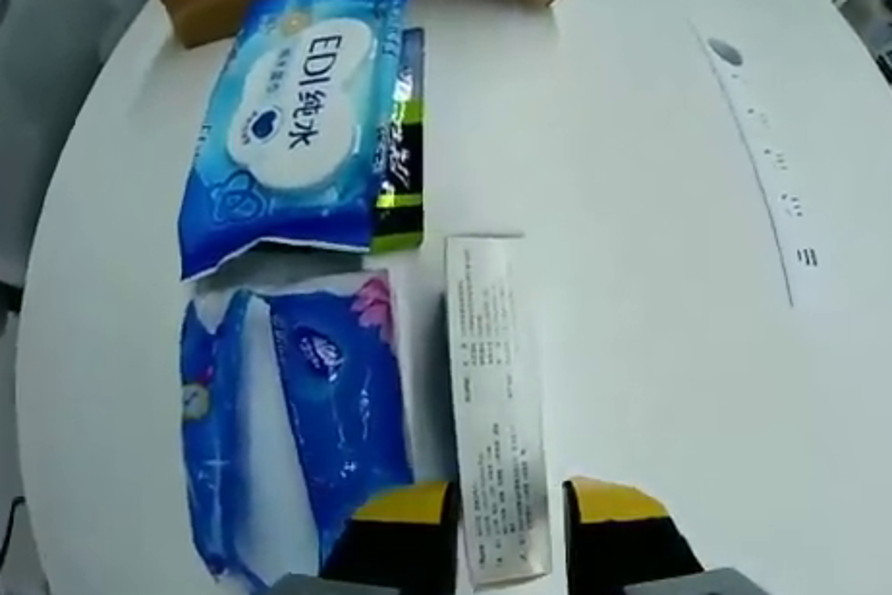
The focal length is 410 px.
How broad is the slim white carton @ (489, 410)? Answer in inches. Around 1.1 inches.
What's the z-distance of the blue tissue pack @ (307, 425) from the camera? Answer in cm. Around 11.4 centimetres.
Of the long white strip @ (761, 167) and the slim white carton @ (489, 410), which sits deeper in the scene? The long white strip.
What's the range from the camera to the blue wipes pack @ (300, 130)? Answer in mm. Around 160 millimetres.
